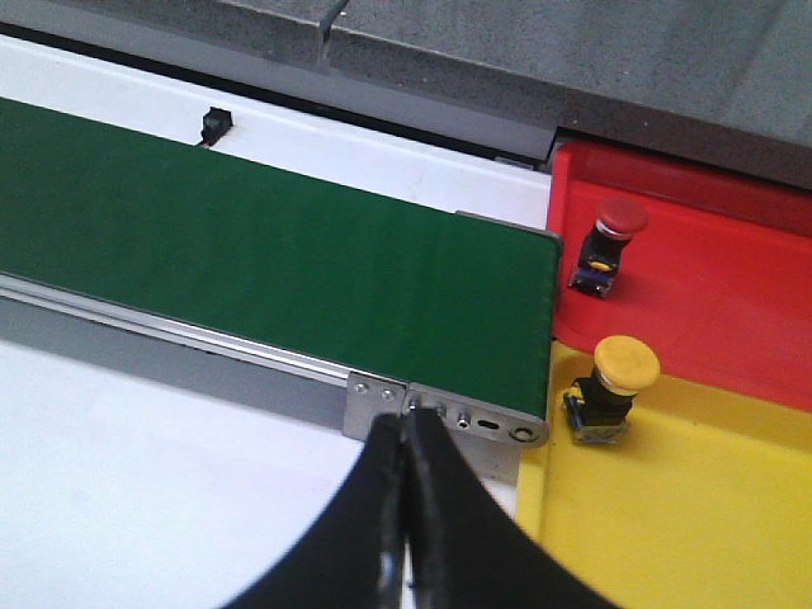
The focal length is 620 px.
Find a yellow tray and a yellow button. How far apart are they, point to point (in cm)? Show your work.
Yellow tray: at (687, 514), depth ≈ 38.4 cm
Yellow button: at (627, 362), depth ≈ 36.2 cm
Difference in the image plane ≈ 10.5 cm
Depth difference = 38.4 - 36.2 = 2.2 cm
Straight-line distance = √(difference in the image plane² + depth difference²) = √(10.5² + 2.2²) = 10.7 cm
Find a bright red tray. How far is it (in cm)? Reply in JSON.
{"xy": [712, 286], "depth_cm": 52.2}
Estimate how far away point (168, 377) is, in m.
0.407
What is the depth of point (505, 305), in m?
0.392
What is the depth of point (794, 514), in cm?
39.2
